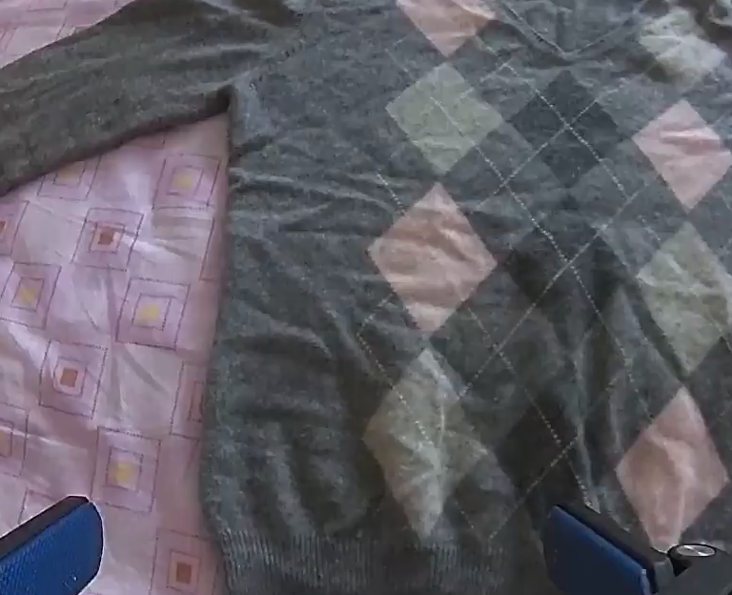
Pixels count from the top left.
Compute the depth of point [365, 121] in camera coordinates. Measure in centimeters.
42.6 centimeters.
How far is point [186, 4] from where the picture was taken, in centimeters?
47.2 centimeters.
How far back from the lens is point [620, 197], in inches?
15.7 inches.
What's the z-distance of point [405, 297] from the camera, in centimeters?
37.2 centimeters.
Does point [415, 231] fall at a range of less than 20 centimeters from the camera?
No.
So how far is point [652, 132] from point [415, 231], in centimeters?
17.3 centimeters.
